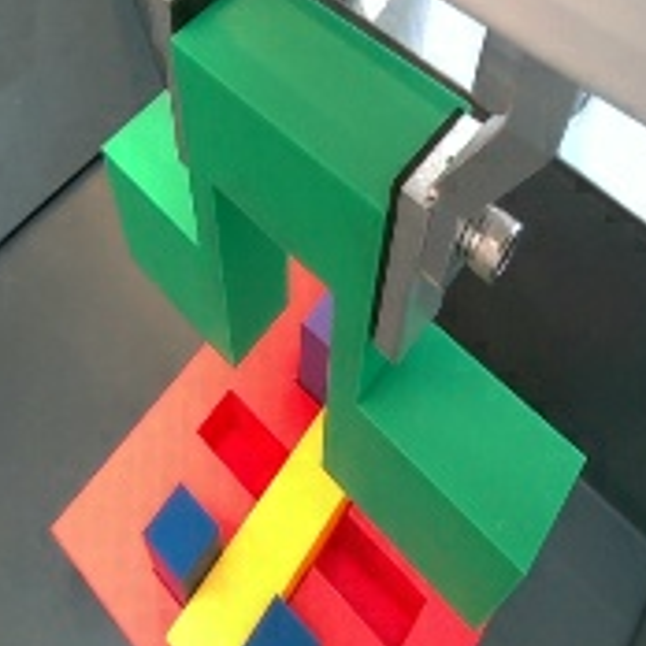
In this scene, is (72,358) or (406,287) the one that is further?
(72,358)

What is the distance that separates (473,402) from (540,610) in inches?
12.15

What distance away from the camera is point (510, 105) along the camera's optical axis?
97 millimetres

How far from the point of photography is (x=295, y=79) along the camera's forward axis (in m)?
0.13

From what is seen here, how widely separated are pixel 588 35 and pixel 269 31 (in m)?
0.08

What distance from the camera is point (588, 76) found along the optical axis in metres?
0.07

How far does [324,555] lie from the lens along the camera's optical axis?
0.39 meters

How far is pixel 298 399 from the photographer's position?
15.85 inches

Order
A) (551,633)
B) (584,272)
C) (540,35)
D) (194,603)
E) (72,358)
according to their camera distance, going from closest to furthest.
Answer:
(540,35) < (194,603) < (584,272) < (551,633) < (72,358)

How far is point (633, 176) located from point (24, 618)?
0.60 metres

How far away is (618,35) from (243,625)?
0.29m

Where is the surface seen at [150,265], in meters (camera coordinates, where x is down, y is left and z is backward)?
(-0.017, 0.066, -0.218)

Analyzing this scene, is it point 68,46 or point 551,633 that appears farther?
point 68,46

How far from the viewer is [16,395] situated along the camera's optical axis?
439 millimetres

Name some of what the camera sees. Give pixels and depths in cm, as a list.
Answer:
- board (157, 480): 36.7 cm

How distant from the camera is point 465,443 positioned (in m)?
0.15

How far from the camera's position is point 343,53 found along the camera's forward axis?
0.13 m

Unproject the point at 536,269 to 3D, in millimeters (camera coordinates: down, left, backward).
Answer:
(-26, -138, -393)
